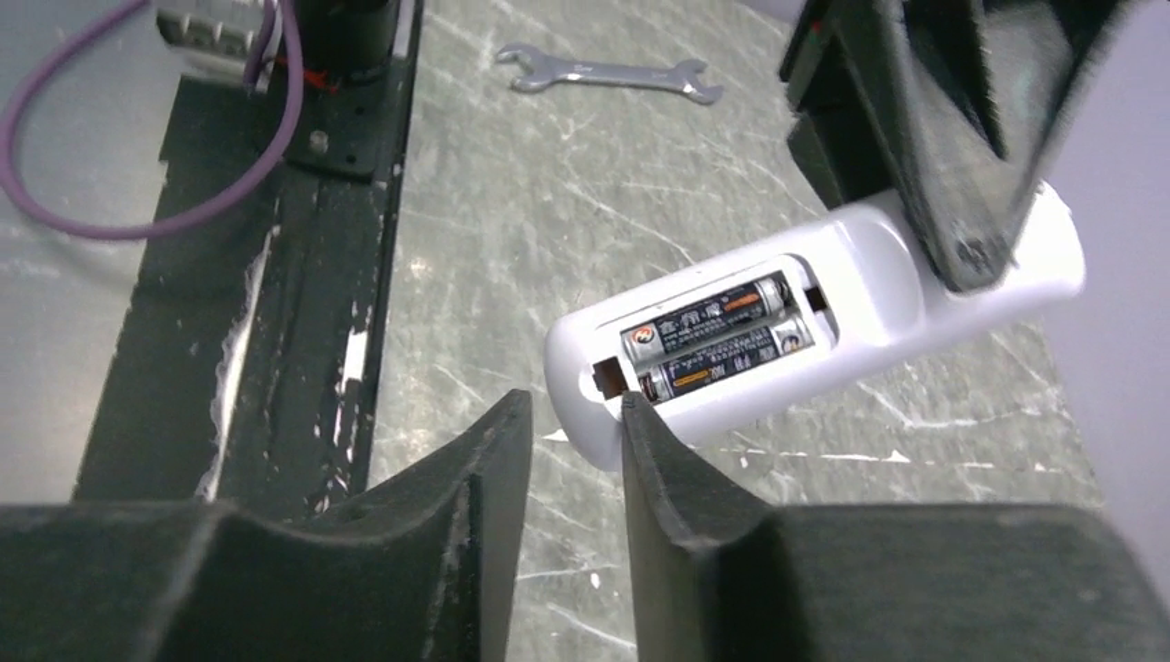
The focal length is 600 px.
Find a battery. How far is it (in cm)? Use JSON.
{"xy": [689, 327], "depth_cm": 15.1}
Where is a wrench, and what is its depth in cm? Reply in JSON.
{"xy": [549, 69], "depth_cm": 48.9}
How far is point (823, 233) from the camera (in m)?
0.151
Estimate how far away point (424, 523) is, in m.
0.068
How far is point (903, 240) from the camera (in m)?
0.148
